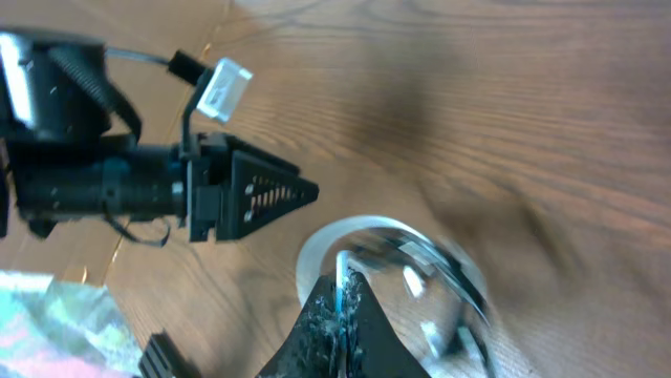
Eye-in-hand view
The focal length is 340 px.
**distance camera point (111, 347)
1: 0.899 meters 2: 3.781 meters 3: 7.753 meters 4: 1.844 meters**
1

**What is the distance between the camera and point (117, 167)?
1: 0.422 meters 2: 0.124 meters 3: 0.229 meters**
3

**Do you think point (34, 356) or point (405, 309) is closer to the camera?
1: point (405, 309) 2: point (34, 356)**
1

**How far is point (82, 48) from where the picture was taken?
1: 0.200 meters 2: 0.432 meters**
1

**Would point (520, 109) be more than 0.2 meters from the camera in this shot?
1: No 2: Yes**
2

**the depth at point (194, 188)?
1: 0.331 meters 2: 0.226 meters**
2

